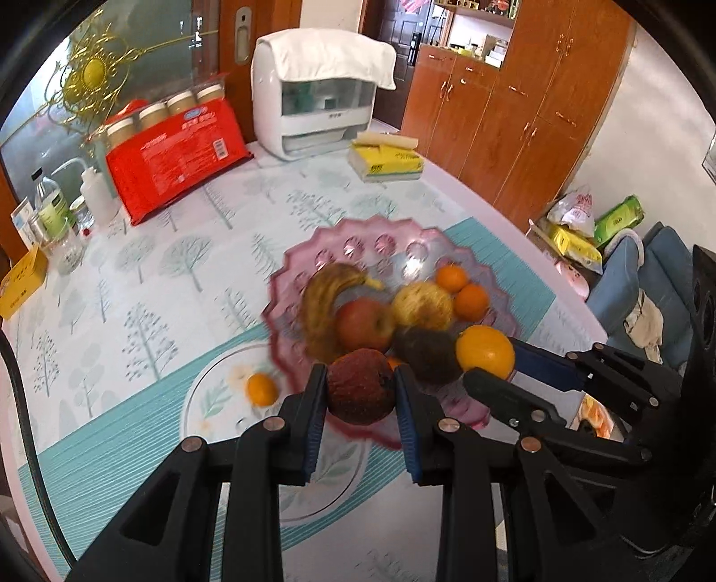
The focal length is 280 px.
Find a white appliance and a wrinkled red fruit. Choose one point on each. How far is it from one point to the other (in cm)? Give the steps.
White appliance: at (312, 116), depth ≈ 44.5 cm
Wrinkled red fruit: at (361, 396), depth ≈ 10.0 cm
Gap in the image plane ≈ 41.3 cm
Depth gap = 44.5 − 10.0 = 34.5 cm
Distance = √(gap in the image plane² + depth gap²) = √(41.3² + 34.5²) = 53.8 cm
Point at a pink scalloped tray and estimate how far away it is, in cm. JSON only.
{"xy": [398, 253], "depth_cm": 35.5}
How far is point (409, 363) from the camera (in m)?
0.250
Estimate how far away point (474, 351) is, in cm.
13.3
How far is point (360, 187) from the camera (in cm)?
49.6
